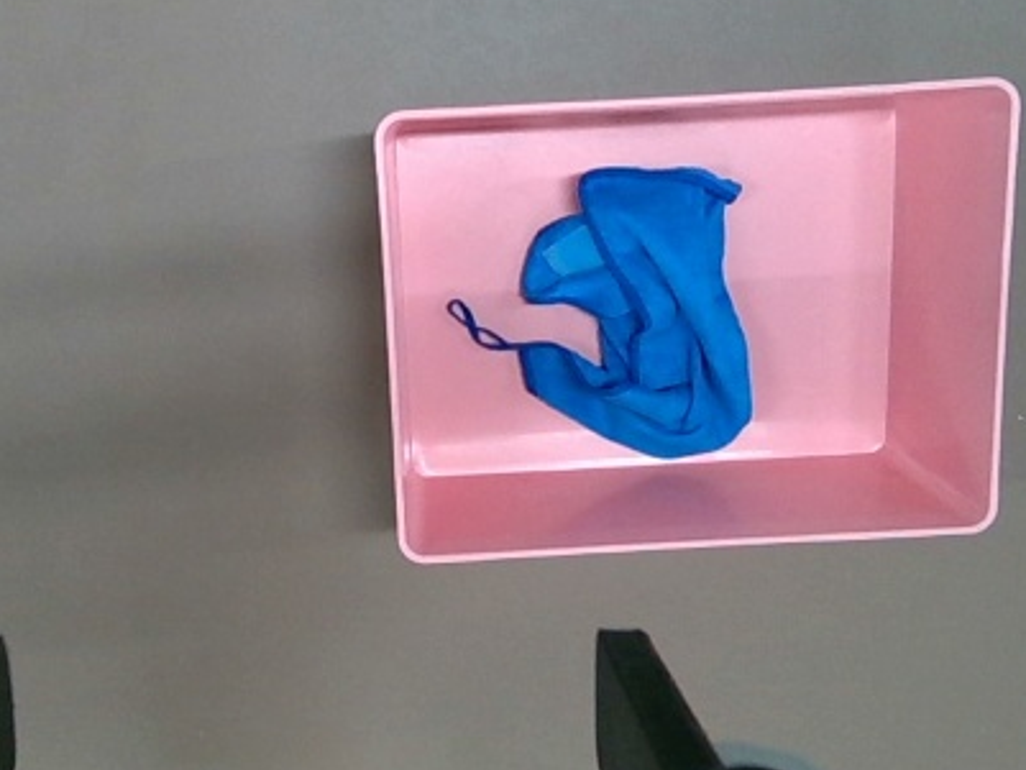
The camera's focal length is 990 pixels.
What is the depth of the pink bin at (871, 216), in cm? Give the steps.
Physical size ≈ 25.6 cm
Opposite edges: (695, 98), (720, 542)
Apparent size = √((720 − 695)² + (542 − 98)²) = 445 px
Depth = focal length × physical size / apparent size = 990 × 25.6 / 445 = 57.0 cm
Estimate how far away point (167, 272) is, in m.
0.609
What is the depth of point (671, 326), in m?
0.578
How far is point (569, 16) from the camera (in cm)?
57.8
